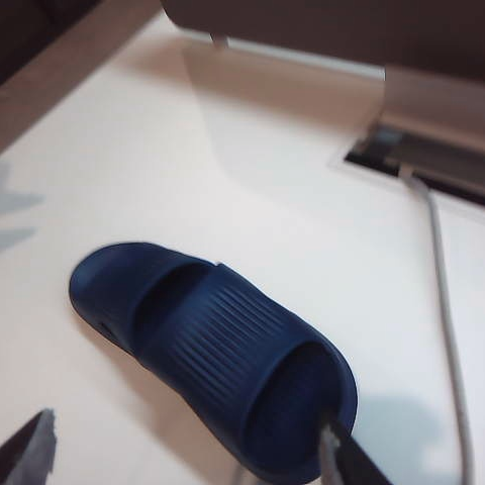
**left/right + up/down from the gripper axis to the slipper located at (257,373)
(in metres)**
Right by 0.024 metres, down by 0.163 metres

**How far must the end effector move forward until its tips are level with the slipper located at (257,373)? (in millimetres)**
162 millimetres

